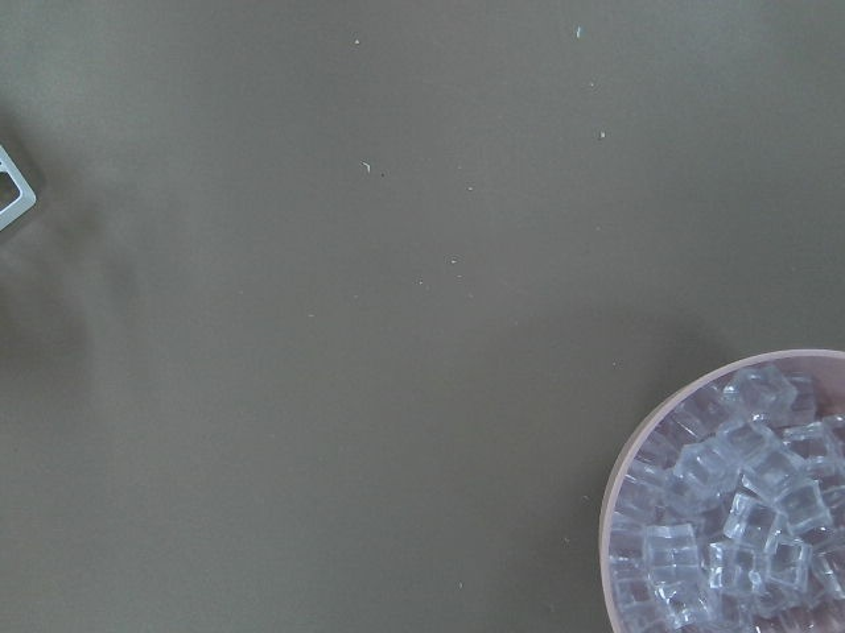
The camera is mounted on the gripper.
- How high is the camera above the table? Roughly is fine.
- 39cm
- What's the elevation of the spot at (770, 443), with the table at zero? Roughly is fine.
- 7cm
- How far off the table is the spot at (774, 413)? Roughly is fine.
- 7cm
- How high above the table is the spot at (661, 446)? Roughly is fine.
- 7cm
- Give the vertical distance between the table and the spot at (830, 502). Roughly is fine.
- 6cm
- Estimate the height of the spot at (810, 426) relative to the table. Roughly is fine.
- 7cm
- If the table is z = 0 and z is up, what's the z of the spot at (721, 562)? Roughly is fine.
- 6cm
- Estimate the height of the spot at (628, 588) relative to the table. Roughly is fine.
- 7cm
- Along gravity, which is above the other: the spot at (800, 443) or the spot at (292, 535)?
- The spot at (800, 443)
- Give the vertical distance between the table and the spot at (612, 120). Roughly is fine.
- 0cm
